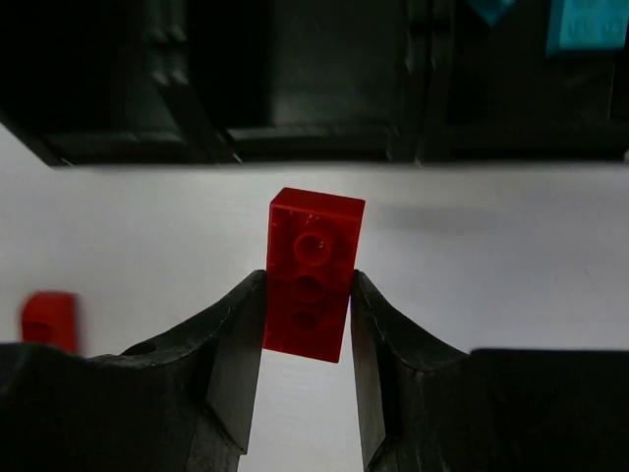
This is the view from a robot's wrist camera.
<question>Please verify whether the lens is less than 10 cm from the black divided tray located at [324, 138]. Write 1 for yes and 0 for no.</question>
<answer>0</answer>
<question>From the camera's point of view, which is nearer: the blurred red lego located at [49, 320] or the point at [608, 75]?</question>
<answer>point at [608, 75]</answer>
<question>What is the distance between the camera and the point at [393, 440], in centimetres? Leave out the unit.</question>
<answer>7</answer>
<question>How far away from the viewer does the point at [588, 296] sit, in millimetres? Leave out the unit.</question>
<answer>239</answer>
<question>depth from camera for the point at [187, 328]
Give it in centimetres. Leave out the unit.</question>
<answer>9</answer>
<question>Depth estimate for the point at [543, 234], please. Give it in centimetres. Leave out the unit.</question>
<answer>24</answer>
